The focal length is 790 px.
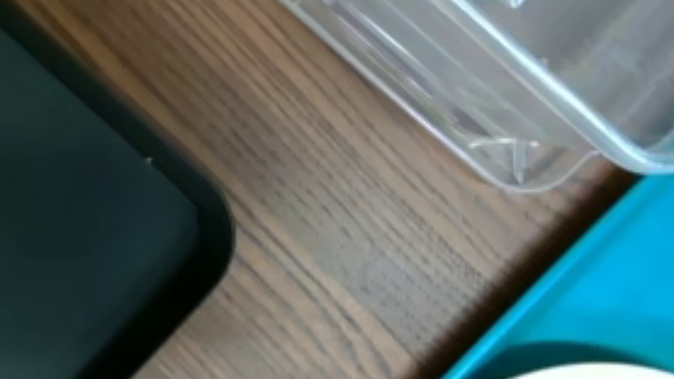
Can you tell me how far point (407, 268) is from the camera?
31.3 centimetres

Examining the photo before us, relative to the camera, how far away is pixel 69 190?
284mm

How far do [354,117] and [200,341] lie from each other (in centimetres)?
10.3

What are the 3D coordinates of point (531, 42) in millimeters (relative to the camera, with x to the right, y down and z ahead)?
(72, -56, 317)

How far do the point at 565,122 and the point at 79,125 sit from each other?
167mm

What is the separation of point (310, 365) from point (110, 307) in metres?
0.080

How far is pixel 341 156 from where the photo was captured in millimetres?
307

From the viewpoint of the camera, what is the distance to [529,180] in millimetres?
318

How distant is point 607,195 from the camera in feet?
1.076

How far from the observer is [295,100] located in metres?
0.303

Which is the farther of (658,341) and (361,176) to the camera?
(658,341)

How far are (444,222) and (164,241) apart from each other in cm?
10.8

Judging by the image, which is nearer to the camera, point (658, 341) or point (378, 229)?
point (378, 229)

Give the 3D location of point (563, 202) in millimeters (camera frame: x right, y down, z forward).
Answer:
(86, 5, 325)

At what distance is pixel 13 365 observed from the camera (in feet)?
0.921

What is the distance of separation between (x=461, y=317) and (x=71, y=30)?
0.185 meters

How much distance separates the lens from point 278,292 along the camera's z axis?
0.303 meters

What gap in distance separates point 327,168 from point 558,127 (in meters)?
0.098

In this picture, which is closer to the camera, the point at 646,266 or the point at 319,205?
the point at 319,205

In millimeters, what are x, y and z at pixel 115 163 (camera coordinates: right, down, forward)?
(-83, -10, 288)

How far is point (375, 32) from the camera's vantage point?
0.299 metres
